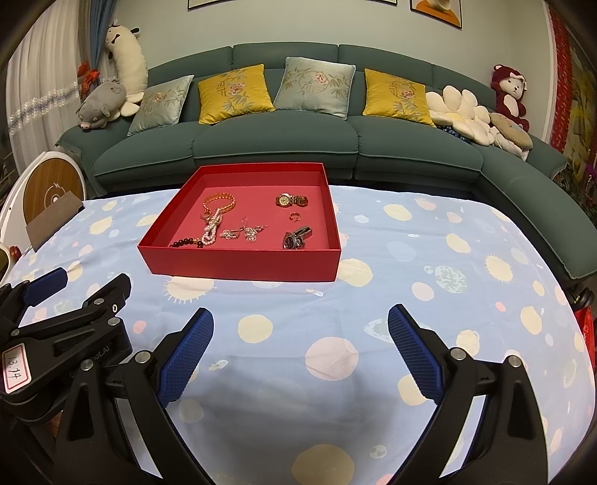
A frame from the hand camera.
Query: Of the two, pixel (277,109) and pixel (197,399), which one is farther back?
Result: Pixel (277,109)
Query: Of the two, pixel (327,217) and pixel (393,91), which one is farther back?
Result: Pixel (393,91)
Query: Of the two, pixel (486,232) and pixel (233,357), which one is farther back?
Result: Pixel (486,232)
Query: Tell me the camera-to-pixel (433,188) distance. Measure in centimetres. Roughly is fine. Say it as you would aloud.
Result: Ninety-eight centimetres
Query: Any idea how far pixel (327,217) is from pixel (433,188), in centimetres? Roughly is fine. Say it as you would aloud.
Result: Ninety-three centimetres
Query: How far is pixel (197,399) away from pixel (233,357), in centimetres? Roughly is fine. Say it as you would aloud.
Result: Five centimetres
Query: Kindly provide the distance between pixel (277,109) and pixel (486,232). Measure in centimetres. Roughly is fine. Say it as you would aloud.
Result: One hundred seventeen centimetres
